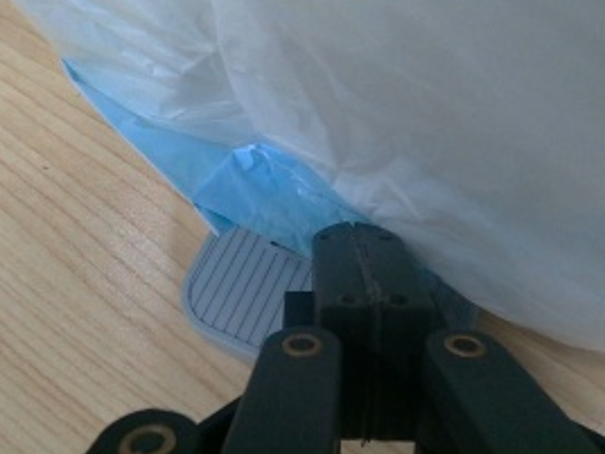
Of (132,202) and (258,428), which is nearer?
(258,428)

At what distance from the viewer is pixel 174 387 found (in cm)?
11.6

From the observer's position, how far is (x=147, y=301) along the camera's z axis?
0.13m

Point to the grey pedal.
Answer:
(242,285)

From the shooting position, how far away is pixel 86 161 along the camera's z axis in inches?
6.44

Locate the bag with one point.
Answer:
[511, 114]

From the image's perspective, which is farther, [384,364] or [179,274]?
[179,274]

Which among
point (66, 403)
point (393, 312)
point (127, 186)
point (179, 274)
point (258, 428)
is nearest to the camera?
point (258, 428)

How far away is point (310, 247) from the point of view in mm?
110

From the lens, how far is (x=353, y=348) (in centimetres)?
7.7

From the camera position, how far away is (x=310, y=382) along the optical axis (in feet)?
0.20

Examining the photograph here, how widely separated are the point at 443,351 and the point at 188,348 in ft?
0.24

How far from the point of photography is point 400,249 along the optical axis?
3.66 inches

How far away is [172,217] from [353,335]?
0.286 ft

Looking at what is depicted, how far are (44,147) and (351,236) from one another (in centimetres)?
12.4

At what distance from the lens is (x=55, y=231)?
0.15 meters

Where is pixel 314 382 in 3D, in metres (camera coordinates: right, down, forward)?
(0.002, 0.019, 0.060)

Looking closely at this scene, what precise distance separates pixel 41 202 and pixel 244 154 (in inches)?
3.08

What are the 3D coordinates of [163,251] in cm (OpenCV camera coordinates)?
(-3.9, 0.7, 14.0)
